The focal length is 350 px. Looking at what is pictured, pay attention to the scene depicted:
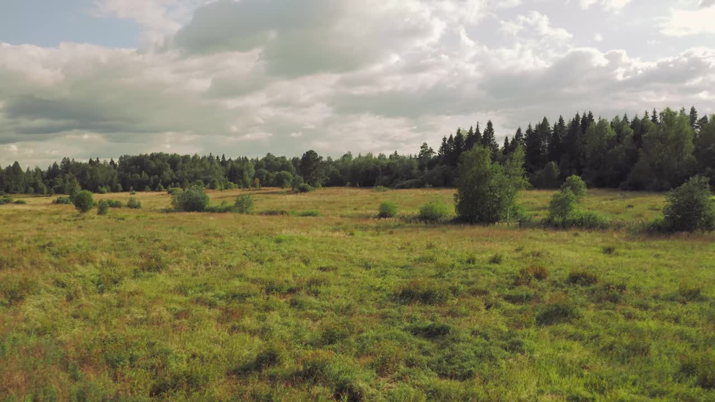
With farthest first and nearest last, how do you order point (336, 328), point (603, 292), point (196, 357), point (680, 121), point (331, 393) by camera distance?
1. point (680, 121)
2. point (603, 292)
3. point (336, 328)
4. point (196, 357)
5. point (331, 393)

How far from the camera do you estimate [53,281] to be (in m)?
12.5

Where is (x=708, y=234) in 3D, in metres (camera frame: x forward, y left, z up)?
(20.53, -20.41, -1.97)

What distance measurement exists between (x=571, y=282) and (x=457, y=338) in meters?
6.61

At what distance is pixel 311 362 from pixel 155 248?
48.6ft

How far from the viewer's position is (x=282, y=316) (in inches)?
388

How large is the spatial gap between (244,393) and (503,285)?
9.29 meters

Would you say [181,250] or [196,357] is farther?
[181,250]

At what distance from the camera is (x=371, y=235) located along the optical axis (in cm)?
2405

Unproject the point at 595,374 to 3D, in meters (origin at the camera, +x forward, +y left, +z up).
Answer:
(6.60, -4.45, -3.25)

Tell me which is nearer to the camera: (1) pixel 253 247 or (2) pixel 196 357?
(2) pixel 196 357

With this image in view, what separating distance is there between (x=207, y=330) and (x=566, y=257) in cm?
1525

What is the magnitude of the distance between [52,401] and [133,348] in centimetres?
194

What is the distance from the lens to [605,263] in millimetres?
14734

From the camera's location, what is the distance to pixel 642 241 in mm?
20094

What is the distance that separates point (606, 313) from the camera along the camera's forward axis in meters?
9.61

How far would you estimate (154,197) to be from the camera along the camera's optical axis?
7738cm

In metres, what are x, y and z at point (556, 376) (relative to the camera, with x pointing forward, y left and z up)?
(6.49, -3.65, -3.23)

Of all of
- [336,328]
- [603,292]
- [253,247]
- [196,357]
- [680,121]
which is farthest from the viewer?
[680,121]

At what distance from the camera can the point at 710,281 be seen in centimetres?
1174

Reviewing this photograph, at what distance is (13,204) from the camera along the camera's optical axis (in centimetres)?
6047

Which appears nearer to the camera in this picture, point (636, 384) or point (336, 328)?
point (636, 384)

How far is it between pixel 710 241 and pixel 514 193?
13003 millimetres
